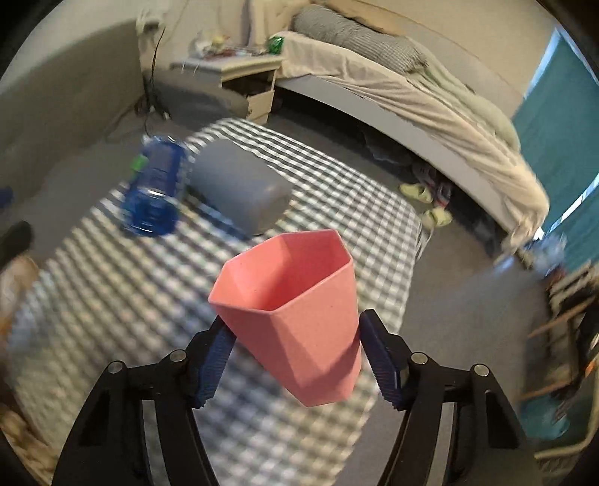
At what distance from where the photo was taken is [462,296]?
948 mm

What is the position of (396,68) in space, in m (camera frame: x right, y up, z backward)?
(0.539, 1.018, -0.900)

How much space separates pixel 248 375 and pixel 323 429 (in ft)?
0.276

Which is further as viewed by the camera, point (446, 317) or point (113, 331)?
point (446, 317)

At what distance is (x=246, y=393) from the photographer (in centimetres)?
16.4

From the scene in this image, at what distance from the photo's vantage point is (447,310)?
0.883 meters

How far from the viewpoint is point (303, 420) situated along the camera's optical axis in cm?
16.0

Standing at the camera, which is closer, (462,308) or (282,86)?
(462,308)

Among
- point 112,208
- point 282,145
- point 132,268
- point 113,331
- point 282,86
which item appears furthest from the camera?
point 282,86

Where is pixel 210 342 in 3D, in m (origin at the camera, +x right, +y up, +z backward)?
(-0.034, -0.035, -0.079)

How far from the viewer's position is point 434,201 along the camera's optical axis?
4.077ft

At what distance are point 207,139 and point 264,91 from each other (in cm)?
104.8

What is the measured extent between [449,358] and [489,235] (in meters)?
1.026

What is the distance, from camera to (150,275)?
195mm

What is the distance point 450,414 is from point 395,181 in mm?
1310

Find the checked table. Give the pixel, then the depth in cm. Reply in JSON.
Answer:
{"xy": [112, 298], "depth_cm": 17.0}

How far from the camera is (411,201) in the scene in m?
1.223

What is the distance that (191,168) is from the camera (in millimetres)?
214

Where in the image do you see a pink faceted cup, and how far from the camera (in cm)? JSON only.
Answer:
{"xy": [300, 310], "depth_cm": 7.4}
